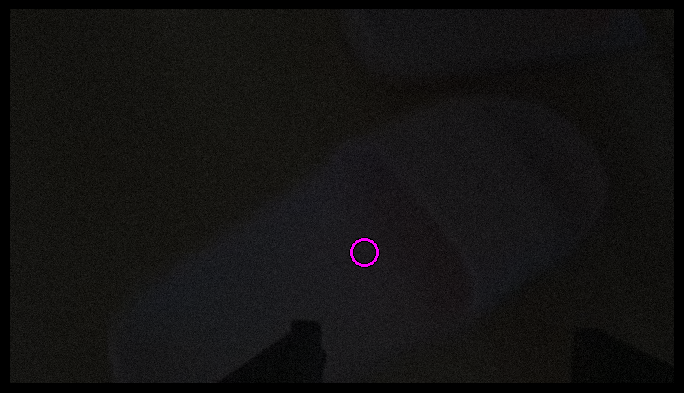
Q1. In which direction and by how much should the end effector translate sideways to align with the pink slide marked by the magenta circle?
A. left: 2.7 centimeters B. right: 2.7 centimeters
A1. A

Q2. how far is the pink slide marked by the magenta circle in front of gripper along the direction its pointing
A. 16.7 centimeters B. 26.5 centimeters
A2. A

